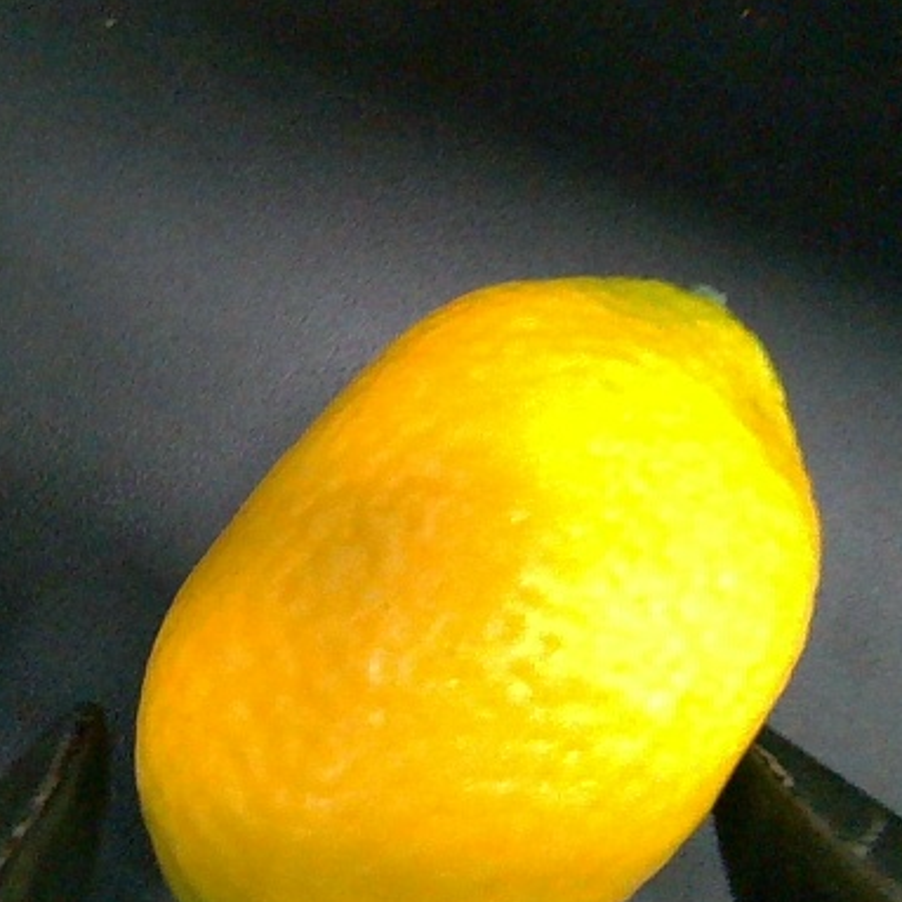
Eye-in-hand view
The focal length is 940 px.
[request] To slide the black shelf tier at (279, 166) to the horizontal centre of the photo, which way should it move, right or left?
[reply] right
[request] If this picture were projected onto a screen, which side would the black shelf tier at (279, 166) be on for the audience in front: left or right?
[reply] left
